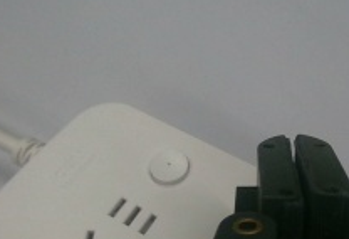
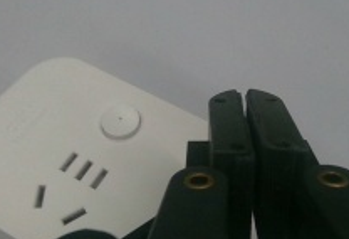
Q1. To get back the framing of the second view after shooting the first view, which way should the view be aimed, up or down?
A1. down

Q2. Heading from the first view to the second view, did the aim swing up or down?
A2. down

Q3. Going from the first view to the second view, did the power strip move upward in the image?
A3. yes

